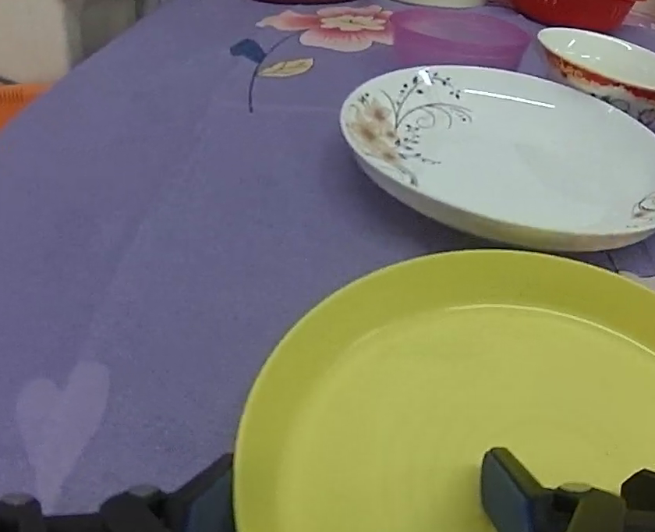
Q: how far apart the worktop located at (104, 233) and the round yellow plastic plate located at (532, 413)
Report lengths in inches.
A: 7.6in.
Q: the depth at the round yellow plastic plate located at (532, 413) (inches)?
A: 6.4in.
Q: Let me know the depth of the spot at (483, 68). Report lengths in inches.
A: 13.3in.
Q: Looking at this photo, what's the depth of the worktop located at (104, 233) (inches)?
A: 9.8in.
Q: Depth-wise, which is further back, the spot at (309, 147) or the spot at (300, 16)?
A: The spot at (300, 16).
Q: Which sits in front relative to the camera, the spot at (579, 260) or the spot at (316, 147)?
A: The spot at (579, 260).
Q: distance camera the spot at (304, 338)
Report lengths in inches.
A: 6.5in.
